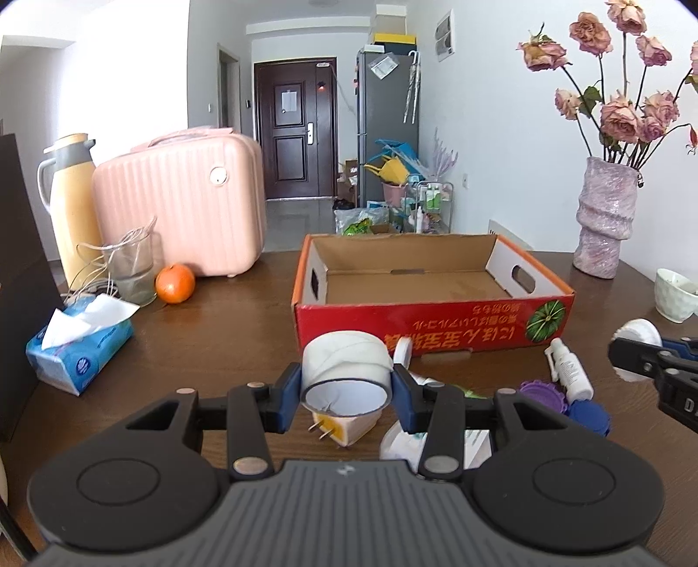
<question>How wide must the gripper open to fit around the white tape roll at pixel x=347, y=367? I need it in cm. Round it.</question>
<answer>4 cm</answer>
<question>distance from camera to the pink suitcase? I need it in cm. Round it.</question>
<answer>44 cm</answer>
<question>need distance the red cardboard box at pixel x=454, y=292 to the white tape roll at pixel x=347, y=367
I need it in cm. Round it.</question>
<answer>39 cm</answer>
